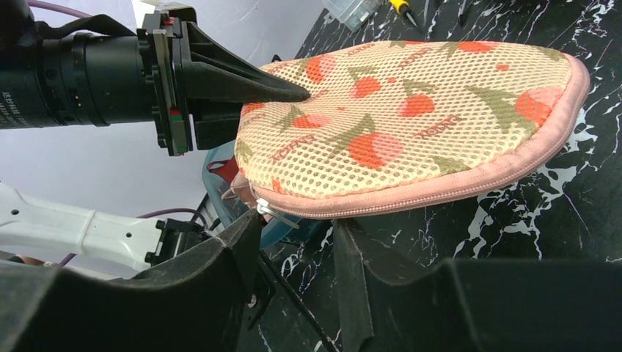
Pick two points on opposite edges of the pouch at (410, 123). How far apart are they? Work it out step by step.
True span ≈ 14.6 cm
Opposite edges: (236, 143), (581, 105)
Span in the image = √((581 − 236)² + (143 − 105)²) = 347 px
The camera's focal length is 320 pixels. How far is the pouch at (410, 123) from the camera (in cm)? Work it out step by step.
Distance from the camera = focal length × true span / span in the image = 320 × 14.6 / 347 = 13.5 cm
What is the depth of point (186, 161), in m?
0.723
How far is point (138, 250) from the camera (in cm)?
40.8
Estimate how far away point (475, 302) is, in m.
0.031
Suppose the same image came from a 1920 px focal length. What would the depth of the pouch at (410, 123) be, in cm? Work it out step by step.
Distance from the camera = focal length × true span / span in the image = 1920 × 14.6 / 347 = 80.8 cm
